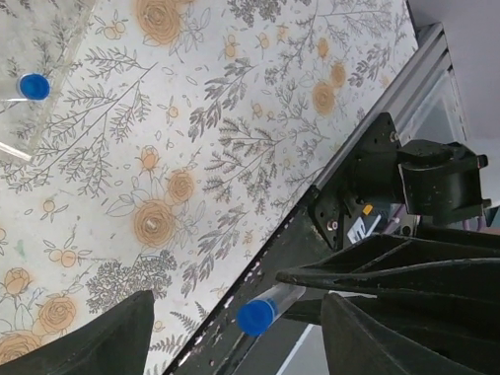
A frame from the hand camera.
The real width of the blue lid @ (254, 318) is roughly 1.4cm.
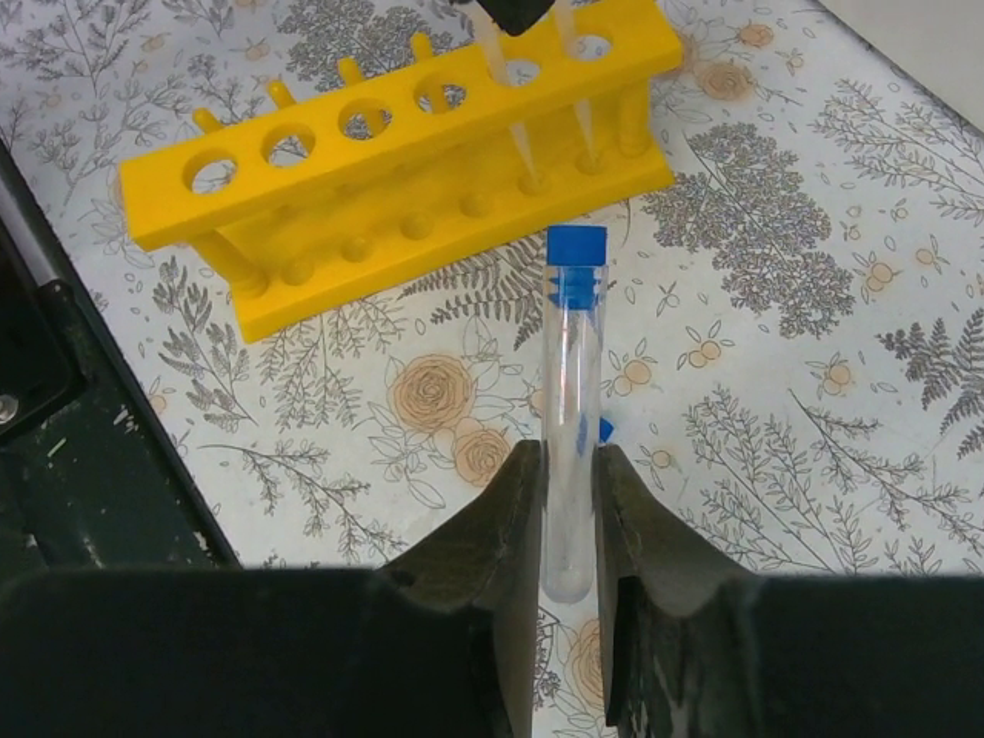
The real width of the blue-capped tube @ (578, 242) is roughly 1.2cm.
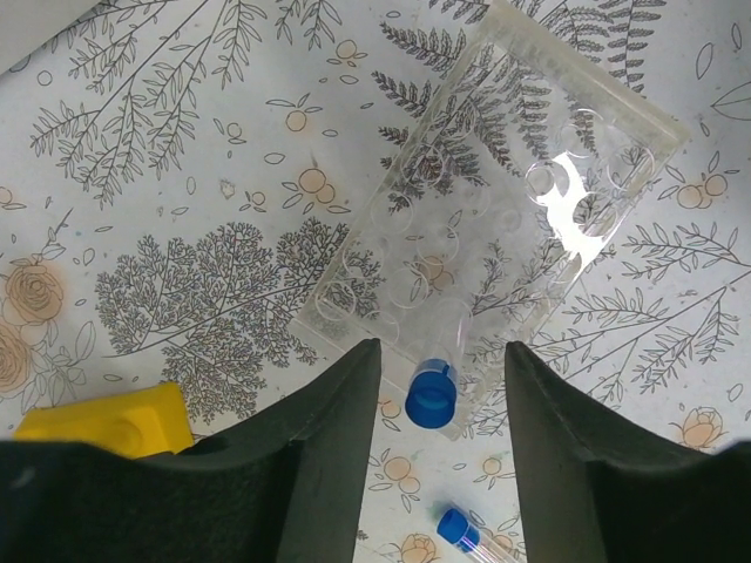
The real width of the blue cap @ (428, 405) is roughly 1.2cm.
